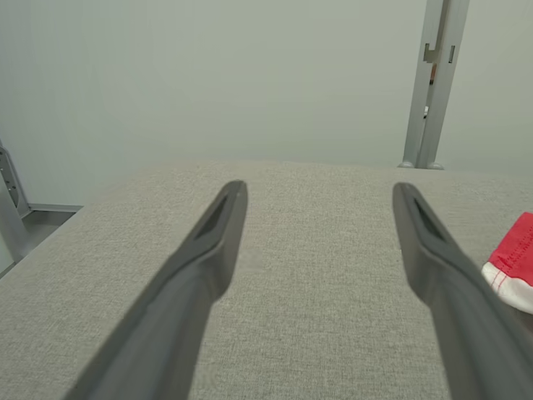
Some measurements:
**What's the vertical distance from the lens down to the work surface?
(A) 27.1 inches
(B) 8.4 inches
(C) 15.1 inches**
B

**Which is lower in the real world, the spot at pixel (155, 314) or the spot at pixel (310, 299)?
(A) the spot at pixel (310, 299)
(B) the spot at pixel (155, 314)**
A

